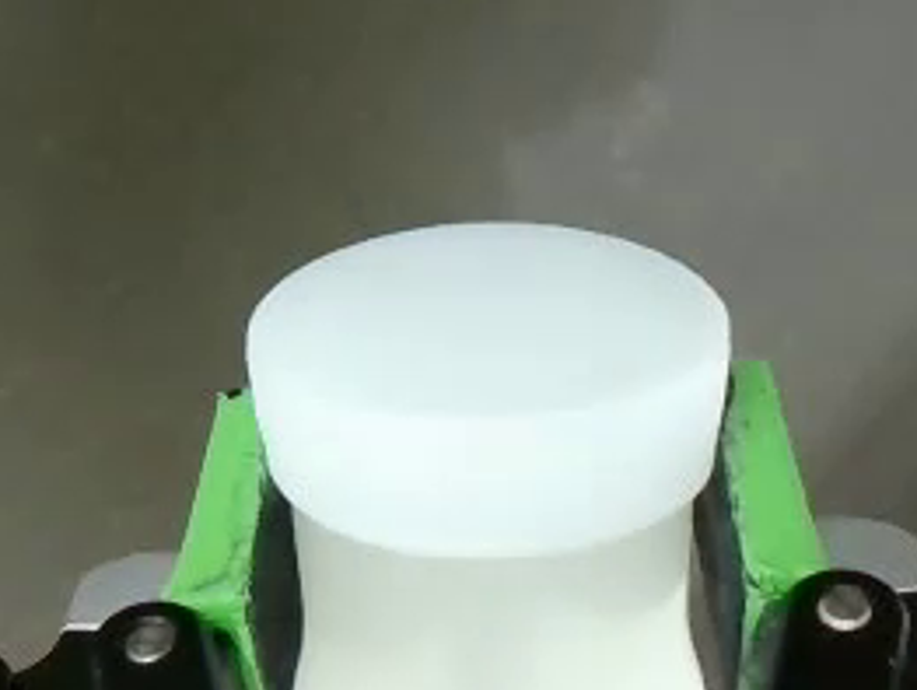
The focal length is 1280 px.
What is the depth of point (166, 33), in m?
0.21
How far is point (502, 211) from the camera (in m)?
0.22
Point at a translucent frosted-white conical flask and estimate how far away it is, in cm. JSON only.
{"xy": [484, 397], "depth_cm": 11.6}
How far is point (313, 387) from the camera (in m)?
0.12
